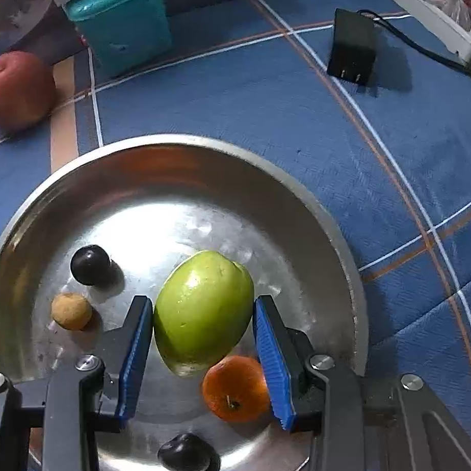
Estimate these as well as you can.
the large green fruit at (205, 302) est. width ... 35 mm
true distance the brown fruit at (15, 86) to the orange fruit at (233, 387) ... 271 mm
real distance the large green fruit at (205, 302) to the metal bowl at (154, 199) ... 111 mm
